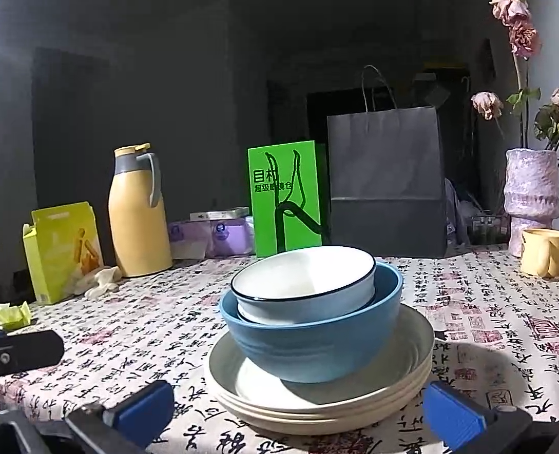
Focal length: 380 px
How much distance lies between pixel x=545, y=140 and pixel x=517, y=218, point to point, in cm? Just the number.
125.2
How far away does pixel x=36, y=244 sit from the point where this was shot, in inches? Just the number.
26.8
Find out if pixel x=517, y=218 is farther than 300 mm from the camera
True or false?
True.
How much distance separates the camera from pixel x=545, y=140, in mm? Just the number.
1581
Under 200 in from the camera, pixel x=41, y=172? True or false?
True.
